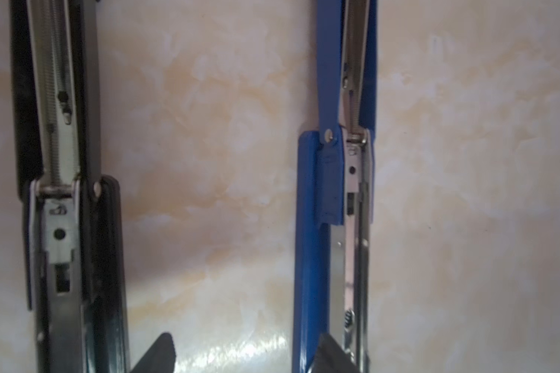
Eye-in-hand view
Input: If a person looks straight into the lens, is the blue stapler at pixel (317,291) on their left side relative to the black stapler at pixel (66,253)?
Output: Yes
Input: Reading across the image the way English is read, which one comes earlier, the blue stapler at pixel (317,291) or the black stapler at pixel (66,253)?
Output: The black stapler
Input: Suppose a leash fixed at the camera lets a toy go as far as the black stapler at pixel (66,253) at most. Could the toy get to the blue stapler at pixel (317,291)?
Output: No
Input: Which statement about distance from the camera is false: the blue stapler at pixel (317,291) is nearer or the black stapler at pixel (66,253) is nearer?
Output: The blue stapler is nearer
